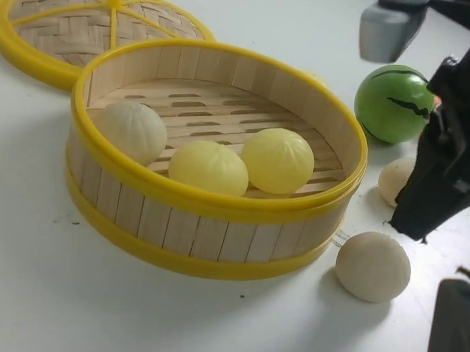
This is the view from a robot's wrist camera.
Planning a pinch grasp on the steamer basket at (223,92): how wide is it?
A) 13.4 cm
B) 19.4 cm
B)

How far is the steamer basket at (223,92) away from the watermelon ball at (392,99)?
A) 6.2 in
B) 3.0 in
A)

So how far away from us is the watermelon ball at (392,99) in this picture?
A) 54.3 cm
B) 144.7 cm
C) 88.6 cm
A)

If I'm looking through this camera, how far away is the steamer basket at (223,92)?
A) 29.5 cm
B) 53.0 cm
B)

